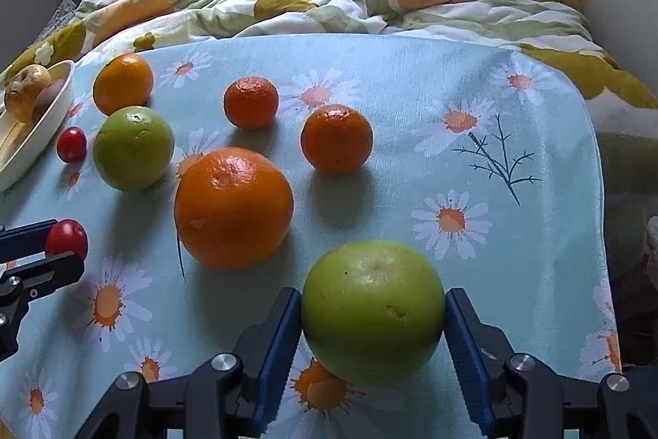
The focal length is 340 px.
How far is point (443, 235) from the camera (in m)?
0.167
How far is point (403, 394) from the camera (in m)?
0.128
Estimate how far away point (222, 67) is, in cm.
25.5
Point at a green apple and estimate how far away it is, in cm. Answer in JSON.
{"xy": [373, 325], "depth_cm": 9.8}
